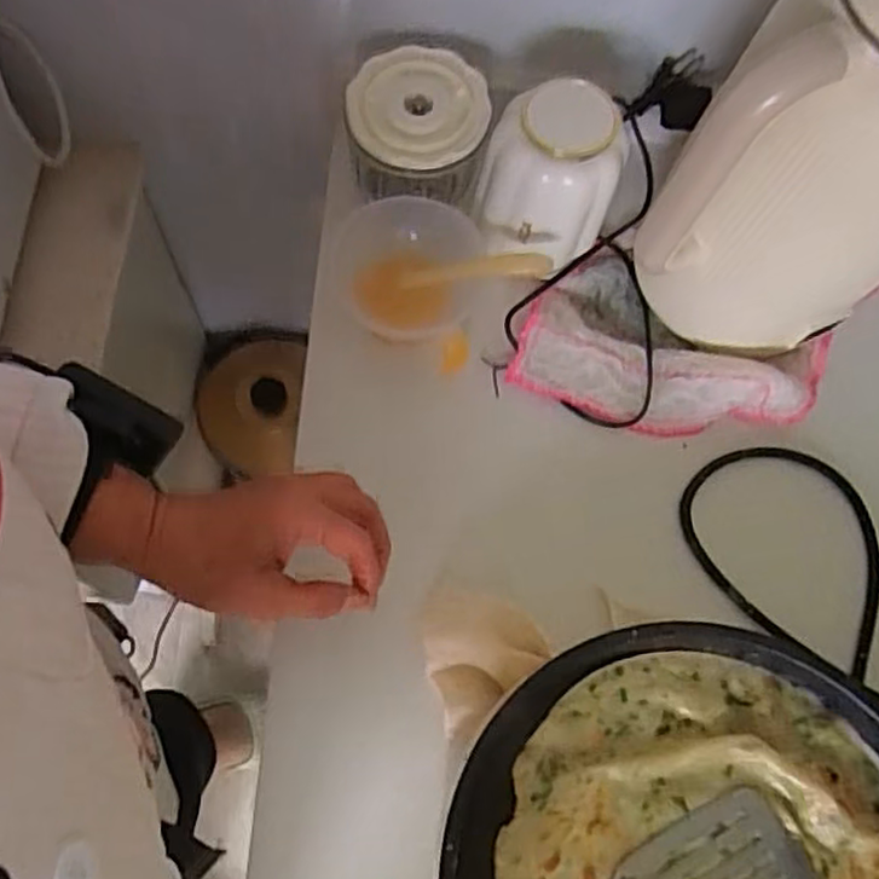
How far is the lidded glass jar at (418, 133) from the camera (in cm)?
57.9
